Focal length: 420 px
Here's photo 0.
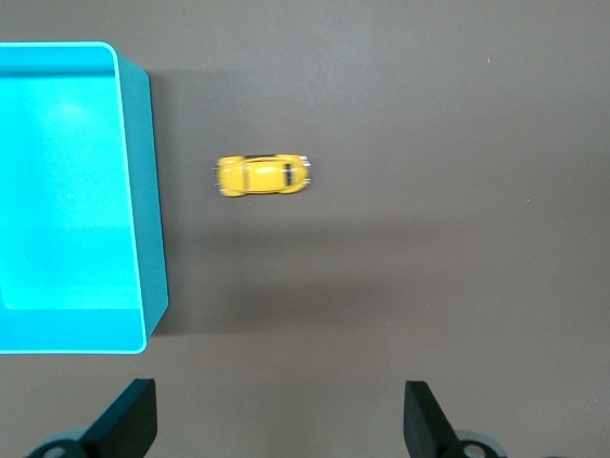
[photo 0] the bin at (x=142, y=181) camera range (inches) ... 18
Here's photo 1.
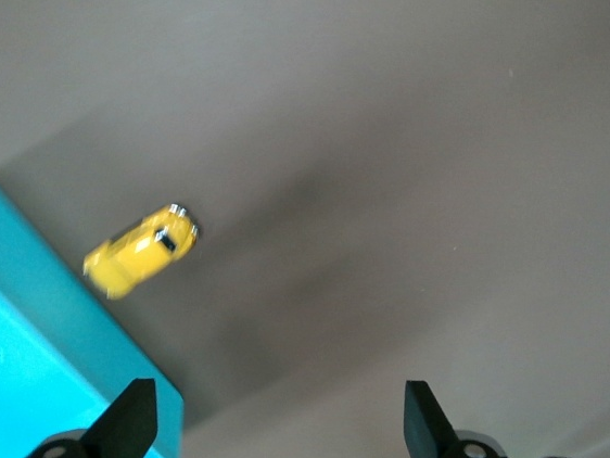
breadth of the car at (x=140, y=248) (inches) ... 2
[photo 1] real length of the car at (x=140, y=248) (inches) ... 4
